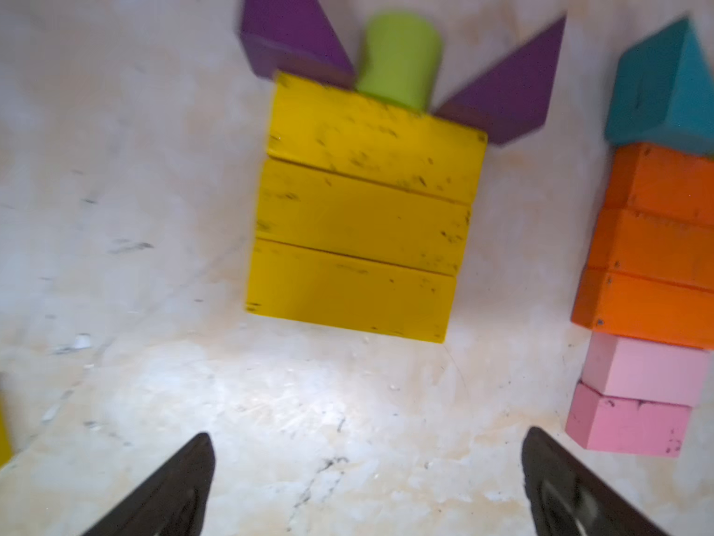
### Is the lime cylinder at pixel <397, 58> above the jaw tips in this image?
yes

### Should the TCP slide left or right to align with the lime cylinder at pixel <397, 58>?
right

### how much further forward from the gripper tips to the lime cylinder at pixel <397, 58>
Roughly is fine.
approx. 9 cm

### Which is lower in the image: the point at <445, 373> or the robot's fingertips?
the robot's fingertips

